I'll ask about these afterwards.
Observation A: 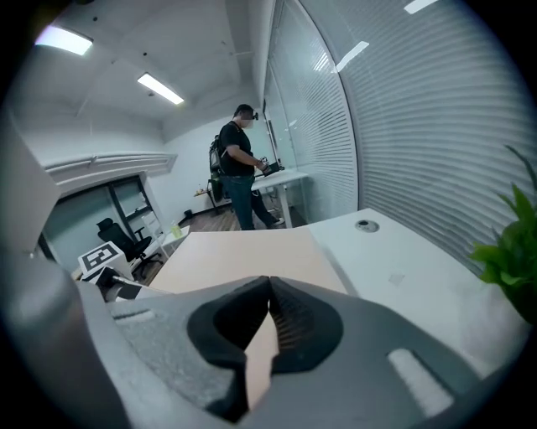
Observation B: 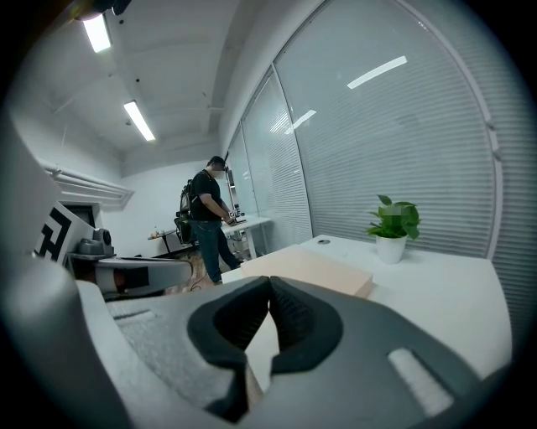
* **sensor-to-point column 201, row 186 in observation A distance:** 331.1 cm
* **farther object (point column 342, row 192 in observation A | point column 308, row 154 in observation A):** Point column 308, row 154 in observation A
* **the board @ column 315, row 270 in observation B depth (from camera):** 31.2 cm
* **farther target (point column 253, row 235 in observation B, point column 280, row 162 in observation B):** Point column 253, row 235 in observation B
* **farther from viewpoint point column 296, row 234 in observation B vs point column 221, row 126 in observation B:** Point column 221, row 126 in observation B
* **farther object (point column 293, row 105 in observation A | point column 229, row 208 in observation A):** Point column 229, row 208 in observation A
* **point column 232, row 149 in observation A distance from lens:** 118.1 cm
